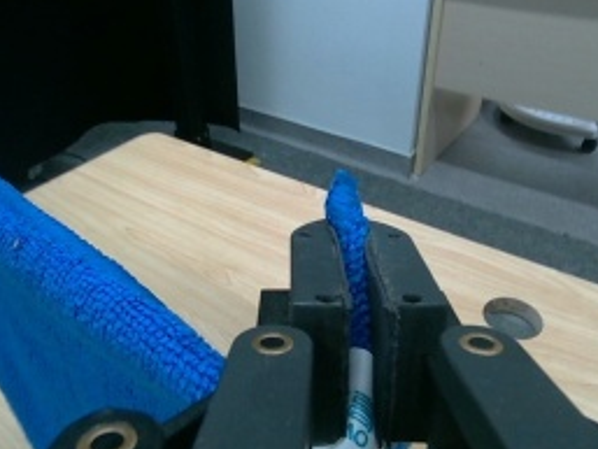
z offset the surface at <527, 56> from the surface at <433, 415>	1.3 m
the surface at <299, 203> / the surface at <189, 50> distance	1.3 m
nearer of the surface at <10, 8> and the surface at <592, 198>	The surface at <10, 8>
